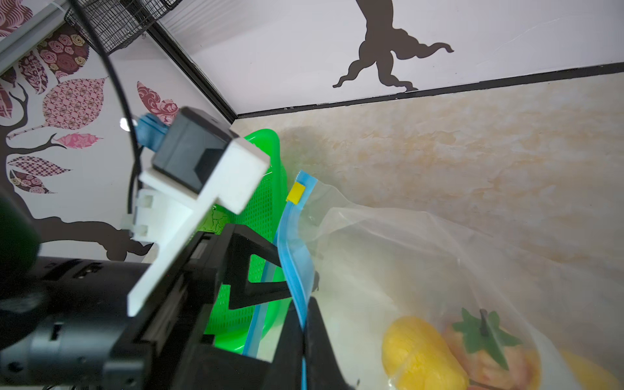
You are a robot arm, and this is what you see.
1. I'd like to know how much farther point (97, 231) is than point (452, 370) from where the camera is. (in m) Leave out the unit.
0.441
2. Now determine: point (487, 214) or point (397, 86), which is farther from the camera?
point (397, 86)
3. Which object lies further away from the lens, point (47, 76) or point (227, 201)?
point (47, 76)
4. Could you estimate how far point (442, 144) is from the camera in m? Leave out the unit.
0.359
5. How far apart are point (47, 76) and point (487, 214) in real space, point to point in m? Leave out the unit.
0.896
